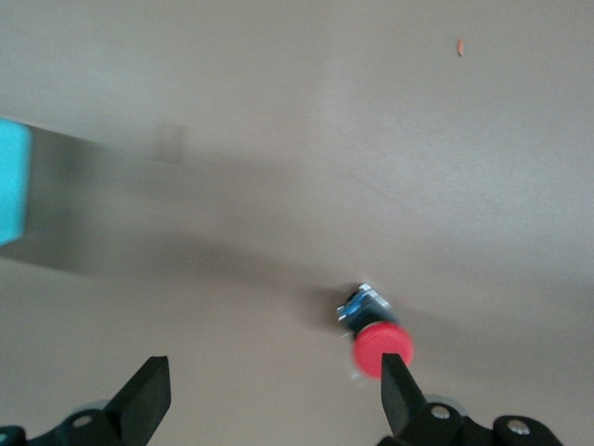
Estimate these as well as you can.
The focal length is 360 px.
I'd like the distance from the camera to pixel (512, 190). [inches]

I'd say 11.2 in.

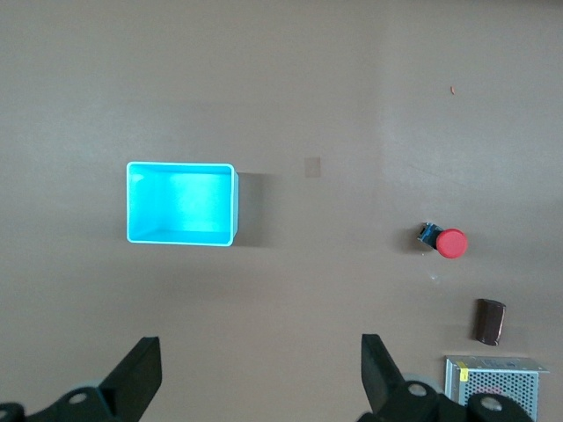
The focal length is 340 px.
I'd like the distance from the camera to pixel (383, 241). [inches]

I'd say 20.2 in.

